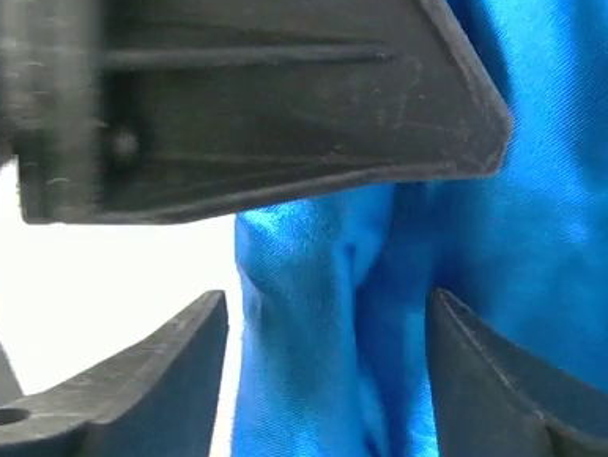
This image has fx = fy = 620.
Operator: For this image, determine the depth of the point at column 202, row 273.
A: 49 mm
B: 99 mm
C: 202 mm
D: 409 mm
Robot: C
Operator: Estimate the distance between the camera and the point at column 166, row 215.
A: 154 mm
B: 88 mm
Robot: B
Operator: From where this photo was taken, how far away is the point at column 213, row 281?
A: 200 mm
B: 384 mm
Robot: A
